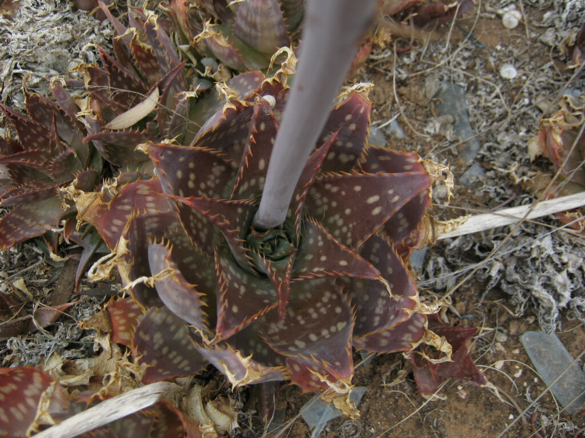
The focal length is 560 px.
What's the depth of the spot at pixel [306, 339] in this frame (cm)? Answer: 46.1
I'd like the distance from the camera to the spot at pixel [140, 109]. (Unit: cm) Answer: 55.2
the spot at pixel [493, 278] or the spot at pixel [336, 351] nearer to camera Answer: spot at pixel [336, 351]
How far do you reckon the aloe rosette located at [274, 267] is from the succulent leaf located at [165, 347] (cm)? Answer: 12.2
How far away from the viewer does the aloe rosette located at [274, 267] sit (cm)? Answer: 45.1
